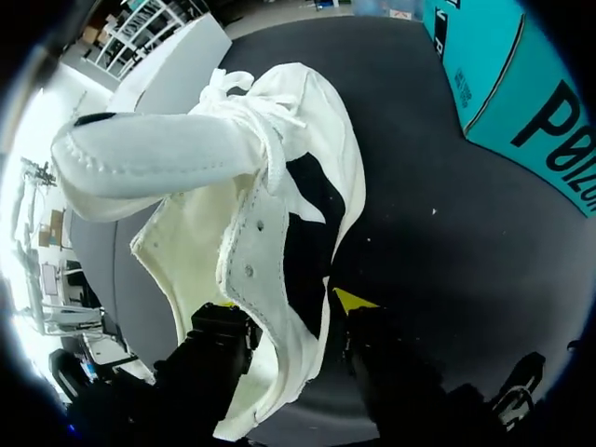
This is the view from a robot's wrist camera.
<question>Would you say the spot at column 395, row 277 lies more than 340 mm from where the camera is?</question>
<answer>no</answer>
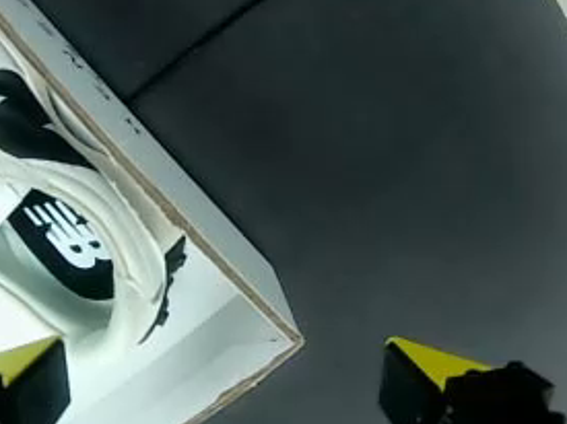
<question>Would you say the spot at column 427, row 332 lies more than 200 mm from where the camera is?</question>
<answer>yes</answer>
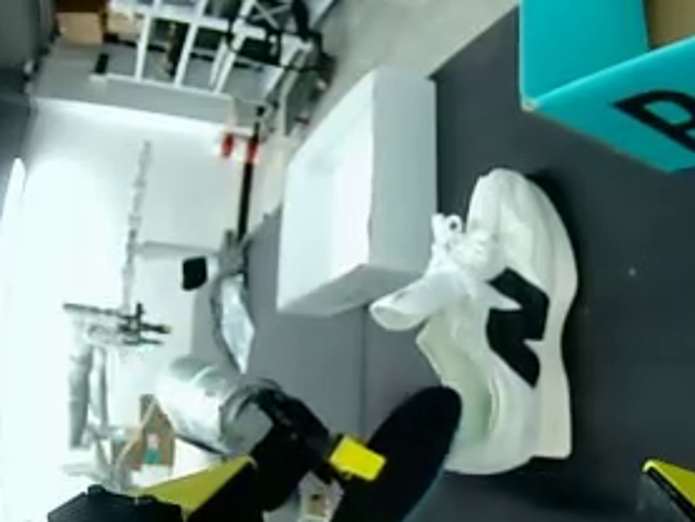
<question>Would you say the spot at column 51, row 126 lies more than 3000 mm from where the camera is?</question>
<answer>yes</answer>
